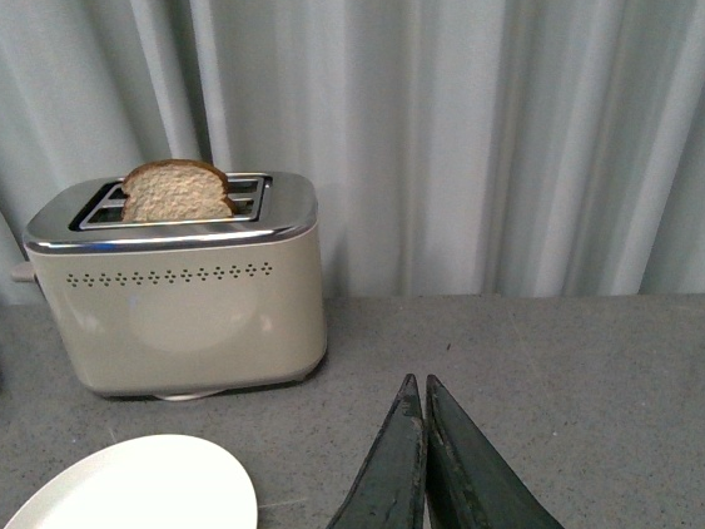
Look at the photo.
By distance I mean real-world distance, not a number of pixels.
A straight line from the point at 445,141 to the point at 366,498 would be 56 centimetres long.
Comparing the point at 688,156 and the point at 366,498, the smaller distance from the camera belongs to the point at 366,498.
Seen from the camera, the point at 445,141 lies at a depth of 59 centimetres.
